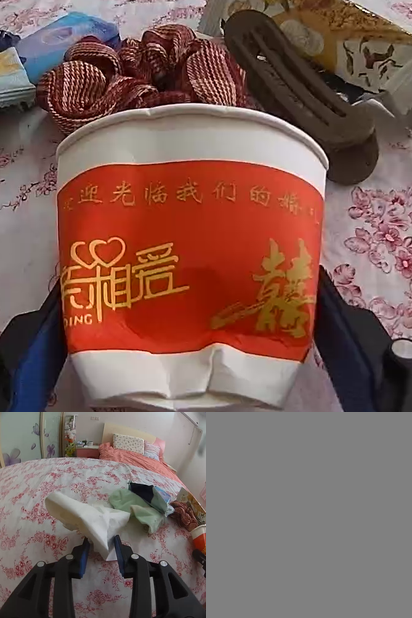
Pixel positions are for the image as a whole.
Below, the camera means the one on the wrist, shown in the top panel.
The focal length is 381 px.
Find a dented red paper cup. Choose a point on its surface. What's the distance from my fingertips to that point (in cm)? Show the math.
Where the fingertips would meet: pixel (198, 284), depth ≈ 12.9 cm
Dented red paper cup: pixel (189, 252), depth ≈ 9.3 cm
Forward = object depth - fingertip depth = 9.3 - 12.9 = -3.6 cm
Right of the fingertips ≈ -0.3 cm
Down from the fingertips ≈ -1.9 cm
Straight-line distance = √(forward² + right² + down²) = √((-3.6)² + (-0.3)² + (-1.9)²) = 4.1 cm
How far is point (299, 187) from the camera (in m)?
0.104
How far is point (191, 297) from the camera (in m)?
0.090
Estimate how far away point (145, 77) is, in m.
0.165
